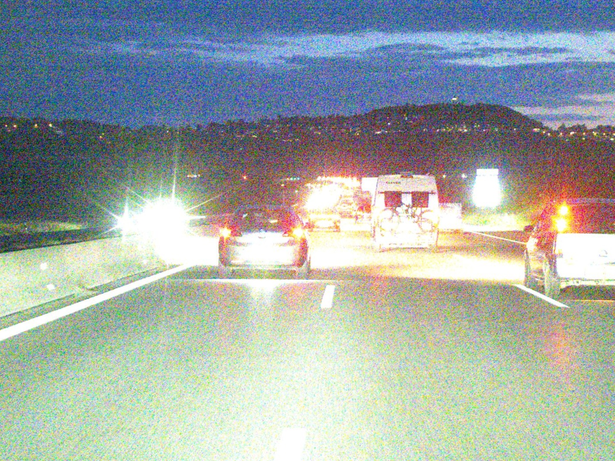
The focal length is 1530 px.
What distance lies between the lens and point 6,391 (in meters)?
12.1

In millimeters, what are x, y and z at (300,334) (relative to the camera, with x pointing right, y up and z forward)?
(-82, -1179, 17439)

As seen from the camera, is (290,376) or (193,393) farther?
(290,376)

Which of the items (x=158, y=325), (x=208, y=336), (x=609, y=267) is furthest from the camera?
(x=609, y=267)

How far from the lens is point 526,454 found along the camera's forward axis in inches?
366

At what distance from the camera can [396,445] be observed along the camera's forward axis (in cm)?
972

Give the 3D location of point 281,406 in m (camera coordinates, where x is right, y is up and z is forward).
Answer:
(-0.20, -1.31, 11.42)

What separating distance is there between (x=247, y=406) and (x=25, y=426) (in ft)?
6.10

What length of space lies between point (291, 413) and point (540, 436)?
6.52 feet

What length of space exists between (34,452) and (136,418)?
5.41 ft

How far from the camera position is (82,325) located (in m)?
18.5

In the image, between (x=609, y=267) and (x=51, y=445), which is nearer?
(x=51, y=445)

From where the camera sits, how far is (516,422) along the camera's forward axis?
422 inches

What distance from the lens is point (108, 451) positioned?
9.26 metres

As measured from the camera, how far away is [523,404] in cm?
1161

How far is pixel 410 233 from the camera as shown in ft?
148

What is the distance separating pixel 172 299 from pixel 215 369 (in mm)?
9810

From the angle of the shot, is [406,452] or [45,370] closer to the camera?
[406,452]

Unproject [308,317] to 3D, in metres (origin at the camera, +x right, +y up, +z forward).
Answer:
(0.01, -1.12, 19.87)

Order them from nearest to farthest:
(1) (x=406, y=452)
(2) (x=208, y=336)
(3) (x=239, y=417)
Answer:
(1) (x=406, y=452) → (3) (x=239, y=417) → (2) (x=208, y=336)

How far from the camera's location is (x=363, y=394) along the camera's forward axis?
480 inches

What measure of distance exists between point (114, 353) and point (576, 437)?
6263 mm

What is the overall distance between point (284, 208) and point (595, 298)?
7.25 metres
